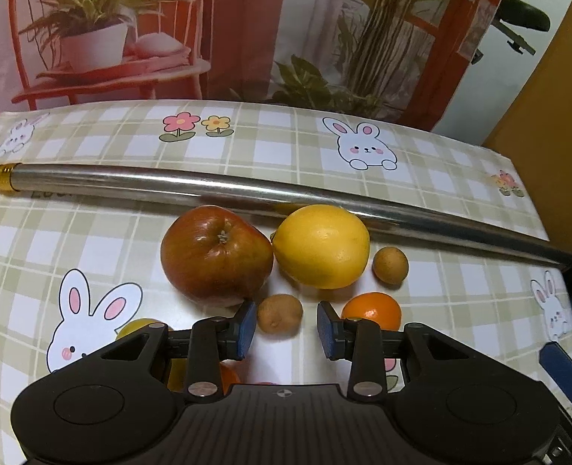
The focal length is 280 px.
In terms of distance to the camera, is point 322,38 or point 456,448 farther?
point 322,38

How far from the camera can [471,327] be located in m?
0.195

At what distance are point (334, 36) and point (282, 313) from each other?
450 mm

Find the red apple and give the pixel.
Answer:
[215,255]

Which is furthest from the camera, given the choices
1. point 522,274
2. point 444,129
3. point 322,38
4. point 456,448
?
point 444,129

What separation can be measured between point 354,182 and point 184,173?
6.00 inches

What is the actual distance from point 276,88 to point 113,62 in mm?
316

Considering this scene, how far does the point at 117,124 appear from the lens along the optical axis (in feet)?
0.846

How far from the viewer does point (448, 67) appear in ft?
1.355

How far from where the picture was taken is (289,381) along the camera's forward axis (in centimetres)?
16.0

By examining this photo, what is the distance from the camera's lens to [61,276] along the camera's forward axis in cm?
16.3

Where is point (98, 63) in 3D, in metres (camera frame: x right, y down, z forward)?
(-0.340, -0.311, 0.352)

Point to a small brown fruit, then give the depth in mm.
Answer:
[279,312], 160 mm

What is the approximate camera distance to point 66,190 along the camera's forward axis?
0.190 metres

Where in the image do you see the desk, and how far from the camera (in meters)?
(103, 227), 0.191 meters

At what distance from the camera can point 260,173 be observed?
0.245m

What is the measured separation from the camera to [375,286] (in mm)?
203

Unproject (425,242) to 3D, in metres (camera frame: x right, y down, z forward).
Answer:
(0.126, 0.008, 0.232)

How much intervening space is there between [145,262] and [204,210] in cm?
7.4

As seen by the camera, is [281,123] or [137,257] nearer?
[137,257]
